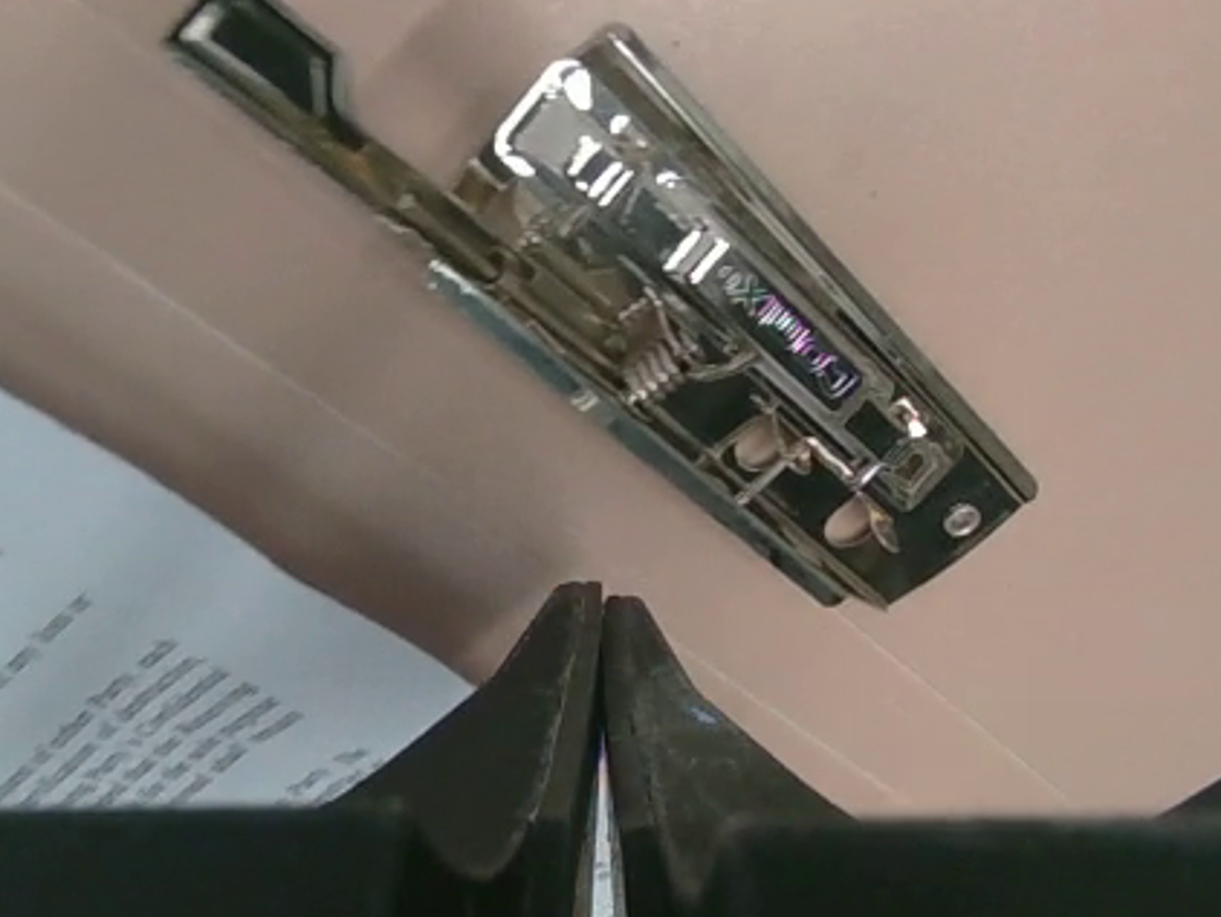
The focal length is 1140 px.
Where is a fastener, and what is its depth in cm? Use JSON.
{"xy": [724, 351], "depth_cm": 14.0}
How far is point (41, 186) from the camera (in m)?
0.12
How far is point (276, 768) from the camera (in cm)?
17.8
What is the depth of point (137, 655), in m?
0.16
